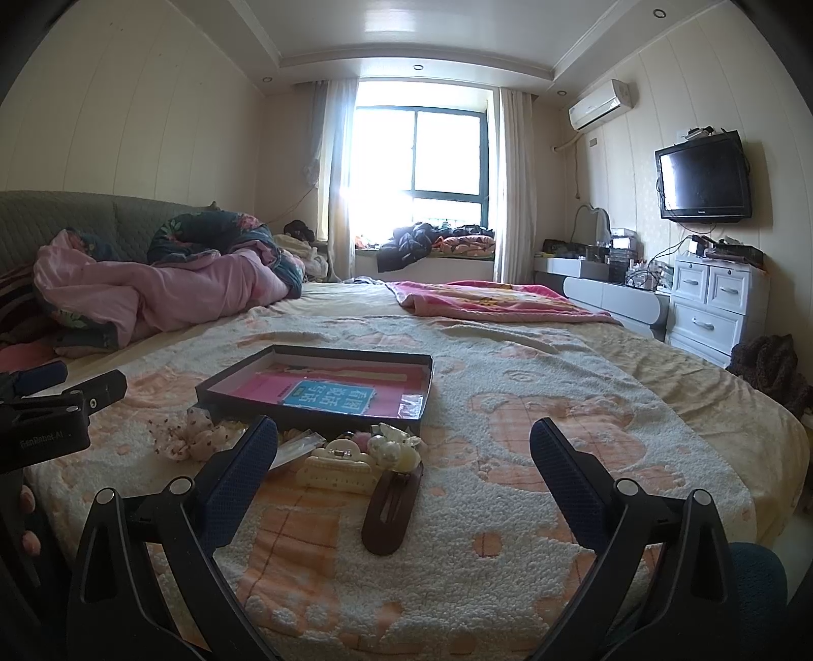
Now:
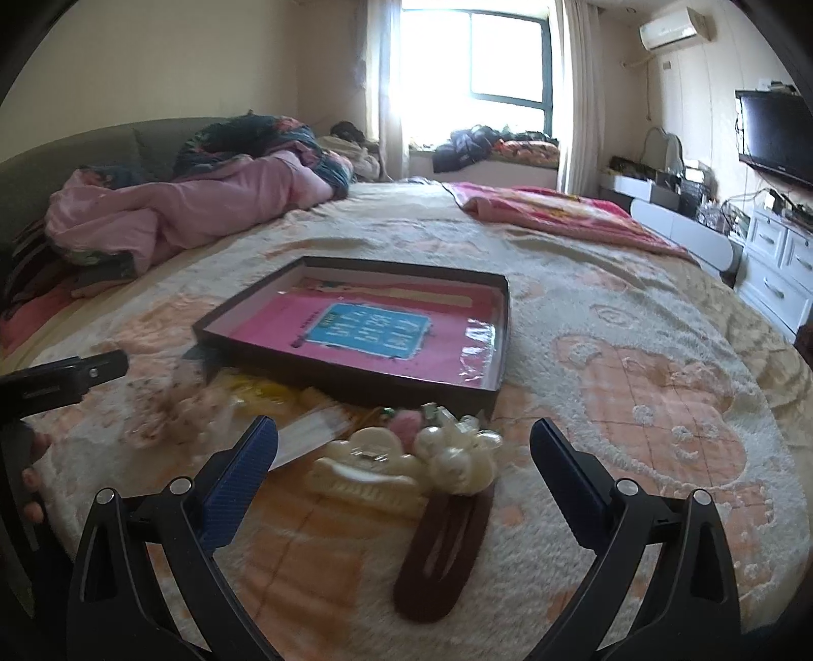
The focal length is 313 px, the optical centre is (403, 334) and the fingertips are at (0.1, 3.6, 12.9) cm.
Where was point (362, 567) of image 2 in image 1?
[339, 521]
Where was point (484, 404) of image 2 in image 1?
[411, 425]
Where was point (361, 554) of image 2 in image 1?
[338, 515]
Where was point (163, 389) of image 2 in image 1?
[180, 426]
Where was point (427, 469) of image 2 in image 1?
[376, 461]
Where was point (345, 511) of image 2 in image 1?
[325, 493]
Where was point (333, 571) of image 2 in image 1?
[320, 527]
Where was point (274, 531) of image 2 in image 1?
[277, 507]
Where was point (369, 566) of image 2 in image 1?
[344, 520]
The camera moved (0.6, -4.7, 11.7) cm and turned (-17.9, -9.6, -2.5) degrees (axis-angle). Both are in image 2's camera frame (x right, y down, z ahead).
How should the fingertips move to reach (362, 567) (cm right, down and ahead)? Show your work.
In image 1: (339, 521)
Lens distortion: too large to triangulate
Depth ≈ 12.4 cm
Right of the camera ≈ -2.0 cm
Down from the camera ≈ 11.7 cm
From the fingertips = (right, down, depth) - fingertips = (-2.0, 11.7, 12.4) - (0.1, 3.6, 12.9) = (-2.1, 8.1, -0.5) cm
Between the fingers? no
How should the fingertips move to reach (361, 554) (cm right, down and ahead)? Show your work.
In image 1: (338, 515)
Lens distortion: too large to triangulate
Depth ≈ 13.0 cm
Right of the camera ≈ -2.2 cm
Down from the camera ≈ 11.3 cm
From the fingertips = (right, down, depth) - fingertips = (-2.2, 11.3, 13.0) - (0.1, 3.6, 12.9) = (-2.3, 7.7, 0.1) cm
Between the fingers? no
